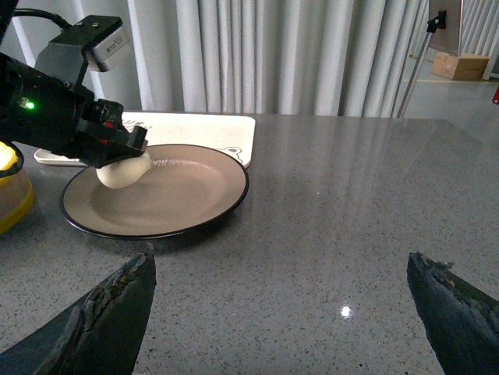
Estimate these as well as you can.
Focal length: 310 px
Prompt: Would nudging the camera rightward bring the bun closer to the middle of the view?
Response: no

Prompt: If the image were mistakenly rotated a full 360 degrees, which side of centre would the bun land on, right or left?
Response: left

